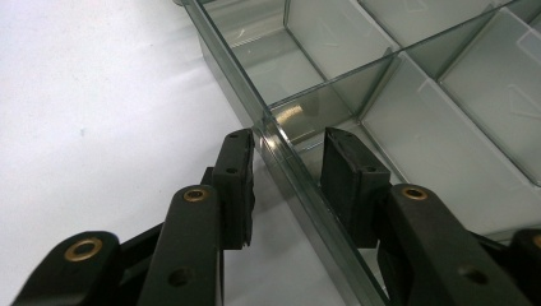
Relative to the camera, pixel 32,54 is deeper than pixel 181,287 by 88 millimeters.
Along the camera's viewing axis, pixel 397,208 is 61 millimeters out.
The estimated depth of pixel 33,194 from the camera is 105 millimeters.
The depth of pixel 471,58 exceeds that of pixel 494,219 by 35 millimeters.
The depth of pixel 225,103 is 126 millimeters.
The straight-line distance between pixel 32,54 and pixel 494,219 is 197 millimeters.
The vector from pixel 471,58 to pixel 181,287 has a length of 134 millimeters.
